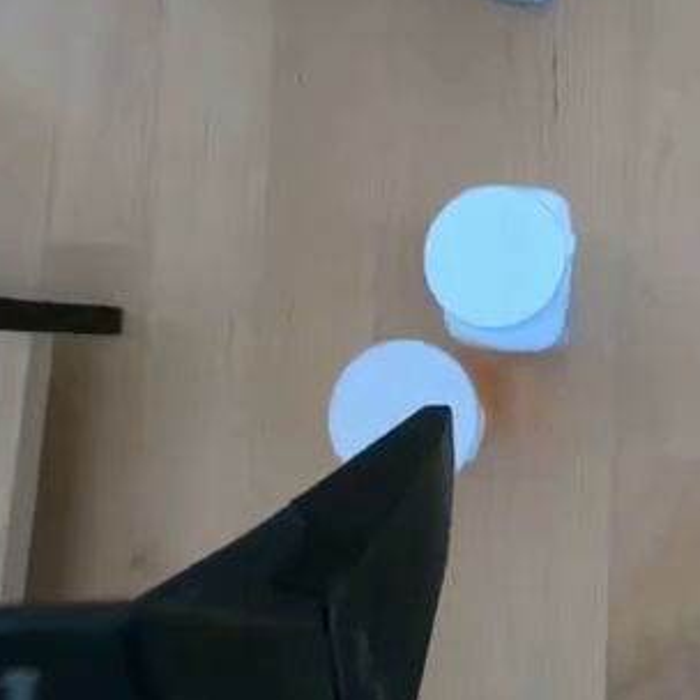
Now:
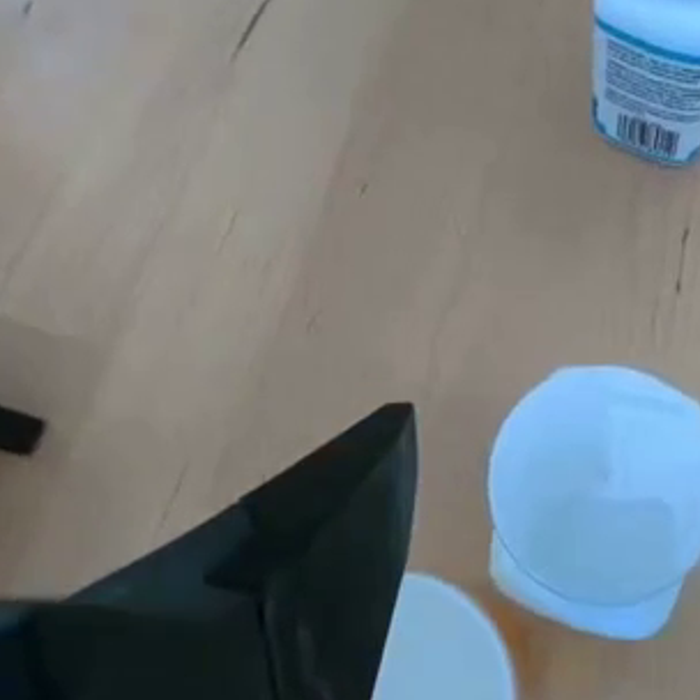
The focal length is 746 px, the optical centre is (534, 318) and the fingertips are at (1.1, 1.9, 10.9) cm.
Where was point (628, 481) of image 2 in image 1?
[509, 258]
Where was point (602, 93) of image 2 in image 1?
out of view
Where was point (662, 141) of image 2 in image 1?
out of view
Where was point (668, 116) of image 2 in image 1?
out of view
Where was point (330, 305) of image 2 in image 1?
[298, 179]
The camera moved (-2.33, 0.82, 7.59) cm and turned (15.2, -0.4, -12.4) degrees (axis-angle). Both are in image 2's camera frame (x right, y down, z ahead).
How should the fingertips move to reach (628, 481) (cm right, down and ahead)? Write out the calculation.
Match in image 1: (509, 258)
Lens distortion: small
With the camera's turn undone = (509, 258) rotated by (-15.2, 0.4, 12.4) degrees = (506, 453)
Shift in x = 506 − 628 = -122 px
Pixels from centre = 506 − 534 = -28 px
Depth = (focal length × move right − pixels from centre × move ahead) / shift = (746 × (-2.33) − (-28) × 7.59) / (-122) = (-1738.18 − (-212.52)) / (-122) = -1525.66 / (-122) = 12.5 cm
Right of the camera = (x − centre x) × depth / focal length = (628 − 534) × 12.5 / 746 = 1.6 cm
Down from the camera = (y − centre y) × depth / focal length = (481 − 318) × 12.5 / 746 = 2.7 cm
From the fingertips = (right, down, depth) − fingertips = (1.6, 2.7, 12.5) − (1.1, 1.9, 10.9) = (0.5, 0.8, 1.6) cm
Between the fingers? maybe
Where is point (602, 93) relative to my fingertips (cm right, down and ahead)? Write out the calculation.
Match in image 1: out of view, so can't triangulate
Depth by eye ≈ 21.5 cm
Right of the camera = (x − centre x) × depth / focal length = (602 − 534) × 21.5 / 746 = 2.0 cm
Down from the camera = (y − centre y) × depth / focal length = (93 − 318) × 21.5 / 746 = -6.5 cm
From the fingertips = (right, down, depth) − fingertips = (2.0, -6.5, 21.5) − (1.1, 1.9, 10.9) = (0.9, -8.4, 10.6) cm
Between the fingers? no
